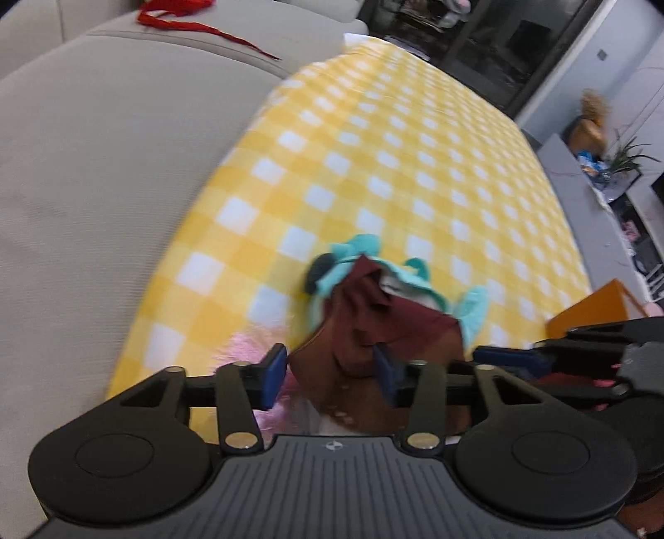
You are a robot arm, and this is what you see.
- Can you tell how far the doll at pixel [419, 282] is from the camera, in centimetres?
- ~20.7 cm.
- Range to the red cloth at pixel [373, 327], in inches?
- ~6.9 in.
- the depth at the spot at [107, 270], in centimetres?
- ~18.7 cm.
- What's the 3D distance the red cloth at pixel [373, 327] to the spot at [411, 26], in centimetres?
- ~276.5 cm.
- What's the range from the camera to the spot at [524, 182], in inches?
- ~20.9 in.
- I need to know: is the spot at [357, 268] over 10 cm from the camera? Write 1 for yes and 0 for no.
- 1
